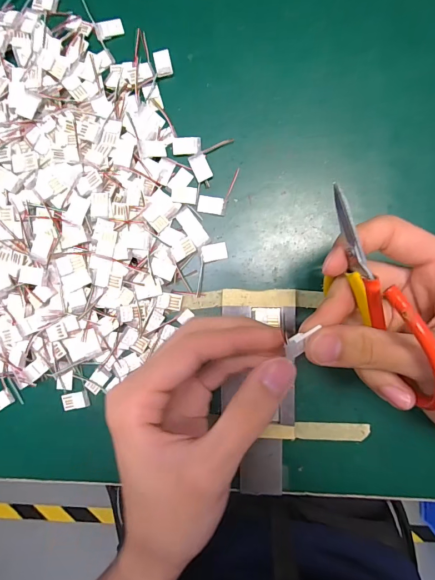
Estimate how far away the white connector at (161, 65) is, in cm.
25.6
